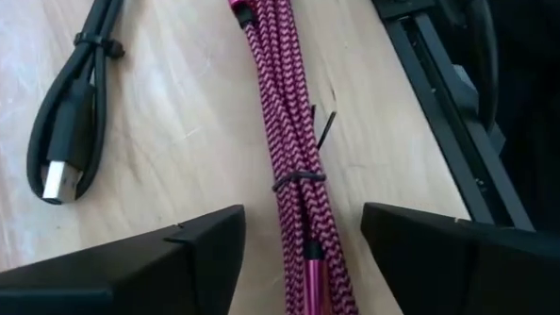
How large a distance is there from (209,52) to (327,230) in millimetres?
94

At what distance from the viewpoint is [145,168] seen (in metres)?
0.125

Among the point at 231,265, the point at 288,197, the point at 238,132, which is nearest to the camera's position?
the point at 231,265

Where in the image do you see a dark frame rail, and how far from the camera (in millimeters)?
(452, 112), 128 millimeters

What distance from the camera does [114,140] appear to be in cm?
12.9

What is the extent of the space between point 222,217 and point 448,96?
0.105m

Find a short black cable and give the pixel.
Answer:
[66, 130]

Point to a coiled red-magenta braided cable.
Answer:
(291, 149)

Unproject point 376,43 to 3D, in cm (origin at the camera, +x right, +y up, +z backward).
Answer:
(4.4, 5.1, -13.9)

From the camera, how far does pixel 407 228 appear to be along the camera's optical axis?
80 millimetres

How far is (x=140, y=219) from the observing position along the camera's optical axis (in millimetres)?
120

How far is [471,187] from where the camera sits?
0.396ft

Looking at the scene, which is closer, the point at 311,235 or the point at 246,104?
the point at 311,235

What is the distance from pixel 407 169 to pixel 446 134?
22 mm

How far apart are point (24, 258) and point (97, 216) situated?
0.102 ft

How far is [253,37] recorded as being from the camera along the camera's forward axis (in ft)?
0.408

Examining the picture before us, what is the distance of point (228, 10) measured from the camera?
0.144 meters

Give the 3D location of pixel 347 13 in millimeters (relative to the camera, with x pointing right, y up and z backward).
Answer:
(31, 67, -143)

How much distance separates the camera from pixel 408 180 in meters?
0.125

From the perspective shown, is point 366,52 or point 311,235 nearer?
point 311,235
